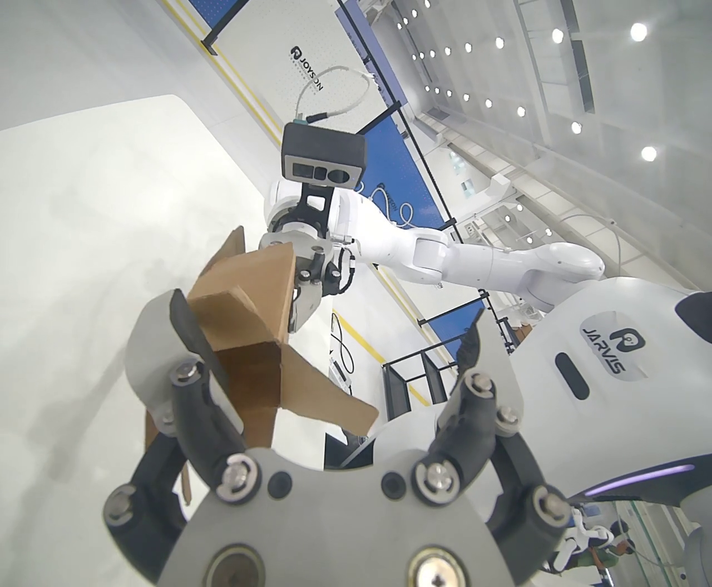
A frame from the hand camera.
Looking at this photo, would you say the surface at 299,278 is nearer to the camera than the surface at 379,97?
yes
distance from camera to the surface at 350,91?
about 246 centimetres
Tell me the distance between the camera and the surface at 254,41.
about 227 centimetres
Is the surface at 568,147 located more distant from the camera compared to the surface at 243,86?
yes
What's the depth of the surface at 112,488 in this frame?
about 21 centimetres
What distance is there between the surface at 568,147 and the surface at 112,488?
about 593 centimetres
